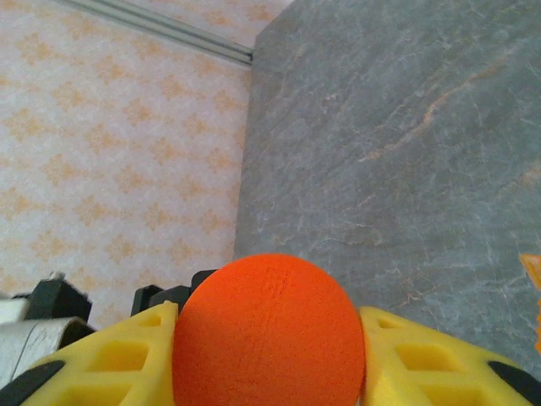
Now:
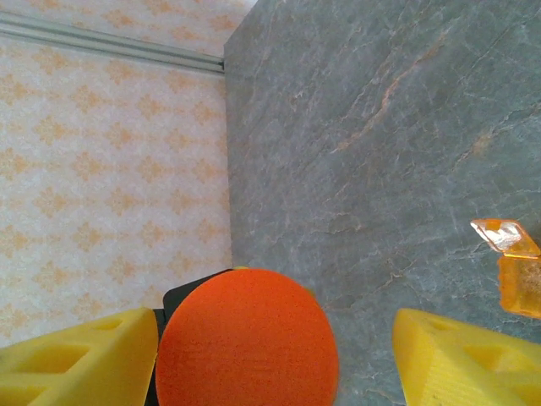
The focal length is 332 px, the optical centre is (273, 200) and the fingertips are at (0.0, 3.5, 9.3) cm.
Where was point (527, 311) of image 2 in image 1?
out of view
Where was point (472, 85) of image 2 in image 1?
[531, 112]
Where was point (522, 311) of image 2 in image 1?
out of view
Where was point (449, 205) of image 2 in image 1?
[485, 234]
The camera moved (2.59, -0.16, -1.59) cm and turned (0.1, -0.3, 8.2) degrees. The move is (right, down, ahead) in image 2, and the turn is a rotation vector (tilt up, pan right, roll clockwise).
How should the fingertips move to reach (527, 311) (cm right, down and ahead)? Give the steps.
In image 1: out of view, so can't triangulate
Estimated depth: about 21.8 cm
Right of the camera: about 16.9 cm
Down from the camera: about 7.4 cm
From the fingertips = (right, down, depth) - fingertips = (16.9, 7.4, 21.8) - (0.0, 3.5, 9.3) = (16.9, 3.9, 12.5) cm
Between the fingers? no
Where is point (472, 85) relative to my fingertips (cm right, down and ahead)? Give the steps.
In image 1: (531, 112)
Lens distortion: small
Without the rotation = (531, 112) rotated by (-0.1, 0.3, -8.2) degrees = (518, 76)
Parallax in x = 518 - 472 = 46 px
Pixels from centre = 518 - 273 = 245 px
Depth = (focal length * move right - pixels from centre * move ahead) / parallax = (332 * 2.59 - 245 * (-1.59)) / 46 = (859.88 - (-389.55)) / 46 = 1249.43 / 46 = 27.2 cm
Right of the camera: about 16.5 cm
Down from the camera: about -9.5 cm
From the fingertips = (right, down, depth) - fingertips = (16.5, -9.5, 27.2) - (0.0, 3.5, 9.3) = (16.5, -13.0, 17.9) cm
Between the fingers? no
